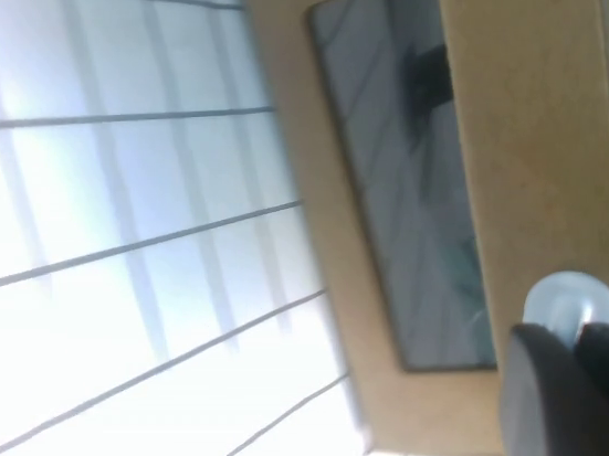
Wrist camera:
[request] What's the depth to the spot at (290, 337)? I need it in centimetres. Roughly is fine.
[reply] 33
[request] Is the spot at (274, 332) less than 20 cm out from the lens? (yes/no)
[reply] No.
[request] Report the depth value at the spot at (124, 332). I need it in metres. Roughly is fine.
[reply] 0.25
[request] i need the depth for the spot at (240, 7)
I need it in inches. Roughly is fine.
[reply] 13
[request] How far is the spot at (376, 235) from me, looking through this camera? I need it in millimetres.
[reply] 330
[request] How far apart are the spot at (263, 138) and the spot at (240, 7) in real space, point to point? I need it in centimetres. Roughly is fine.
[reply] 7
